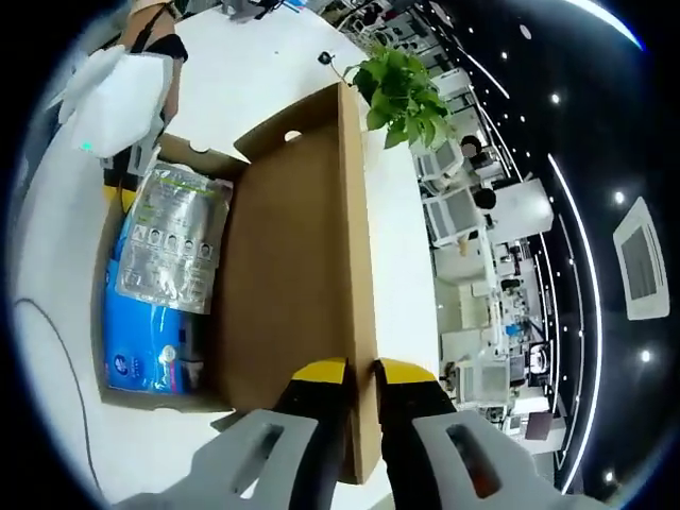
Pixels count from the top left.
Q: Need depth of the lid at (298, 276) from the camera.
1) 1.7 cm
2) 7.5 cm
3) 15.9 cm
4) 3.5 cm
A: 3) 15.9 cm
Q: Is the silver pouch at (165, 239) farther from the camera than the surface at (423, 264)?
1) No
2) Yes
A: 1) No
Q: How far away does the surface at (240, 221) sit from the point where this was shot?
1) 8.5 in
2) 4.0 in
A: 1) 8.5 in
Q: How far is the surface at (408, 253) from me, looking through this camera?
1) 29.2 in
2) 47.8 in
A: 1) 29.2 in
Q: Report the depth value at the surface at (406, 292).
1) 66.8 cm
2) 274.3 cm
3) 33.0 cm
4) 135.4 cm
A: 1) 66.8 cm
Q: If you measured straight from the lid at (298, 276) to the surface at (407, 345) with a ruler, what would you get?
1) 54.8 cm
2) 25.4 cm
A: 1) 54.8 cm
